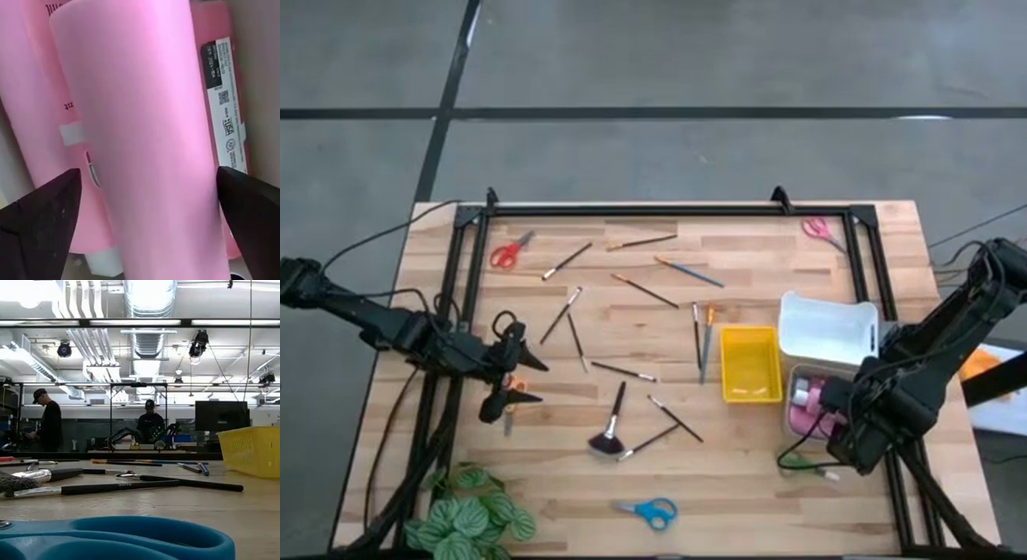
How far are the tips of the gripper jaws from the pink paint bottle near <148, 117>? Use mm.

36

